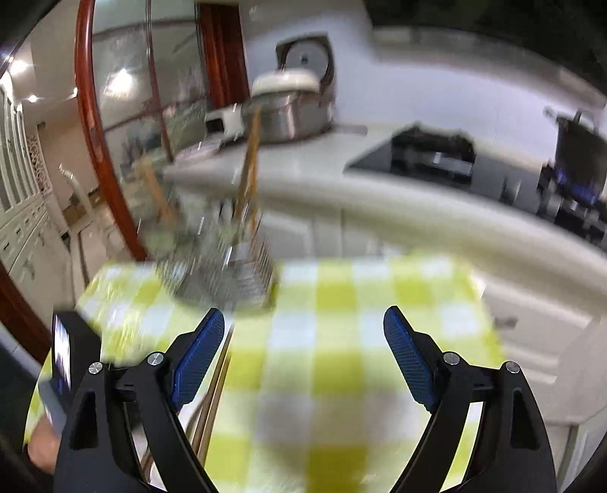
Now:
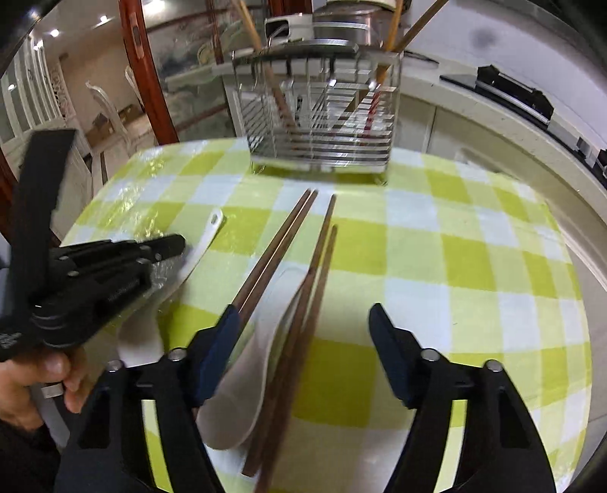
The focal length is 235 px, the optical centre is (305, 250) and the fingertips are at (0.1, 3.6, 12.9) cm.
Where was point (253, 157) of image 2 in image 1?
[175, 298]
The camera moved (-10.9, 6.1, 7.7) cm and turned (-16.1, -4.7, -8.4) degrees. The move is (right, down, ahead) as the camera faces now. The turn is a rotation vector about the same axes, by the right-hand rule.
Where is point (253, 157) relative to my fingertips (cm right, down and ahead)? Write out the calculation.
Match in image 1: (175, 298)
Lens distortion: too large to triangulate
Estimated depth ≈ 24.7 cm
Right of the camera ≈ -5.9 cm
Down from the camera ≈ -10.6 cm
From the fingertips = (right, down, depth) − fingertips = (-5.9, -10.6, 24.7) − (0.1, 3.6, 12.9) = (-6.0, -14.2, 11.8) cm
Would the fingertips close on that exact spot? no
